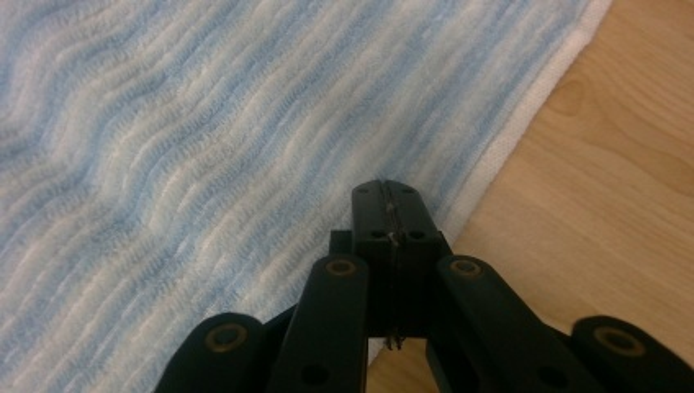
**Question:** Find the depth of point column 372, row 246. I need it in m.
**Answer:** Looks like 0.078m.

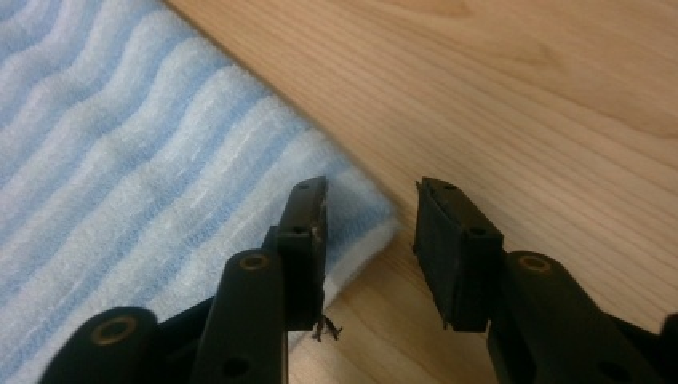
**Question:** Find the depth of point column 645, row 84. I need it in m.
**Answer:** Looks like 0.117m.

